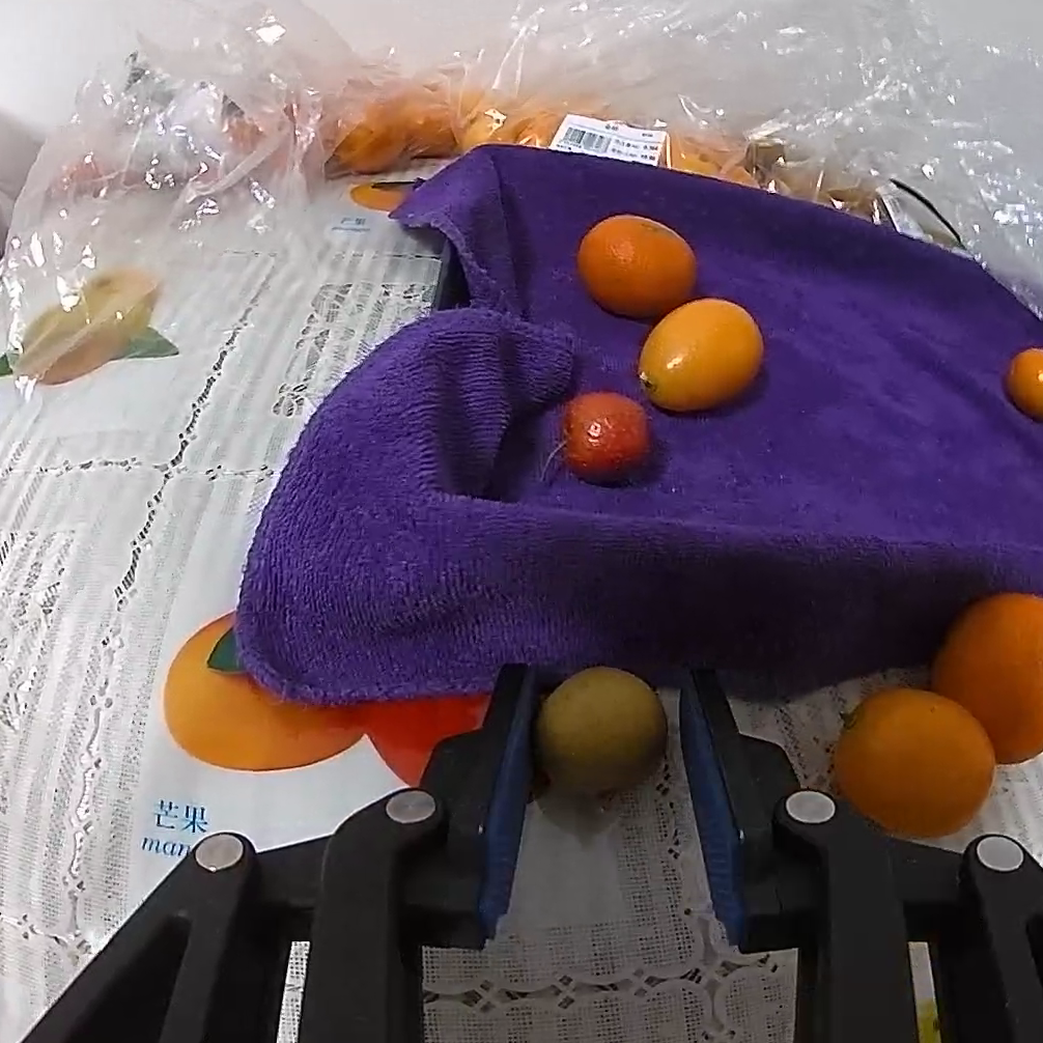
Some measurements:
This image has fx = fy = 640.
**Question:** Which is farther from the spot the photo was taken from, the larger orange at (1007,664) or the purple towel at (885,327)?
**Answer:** purple towel

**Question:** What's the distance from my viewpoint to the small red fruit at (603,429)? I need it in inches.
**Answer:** 5.9

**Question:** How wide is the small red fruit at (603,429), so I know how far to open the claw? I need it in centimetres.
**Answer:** 2.1

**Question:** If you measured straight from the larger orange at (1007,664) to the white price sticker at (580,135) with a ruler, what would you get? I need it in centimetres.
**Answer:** 31.1

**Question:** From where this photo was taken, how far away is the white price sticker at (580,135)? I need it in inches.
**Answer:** 11.5

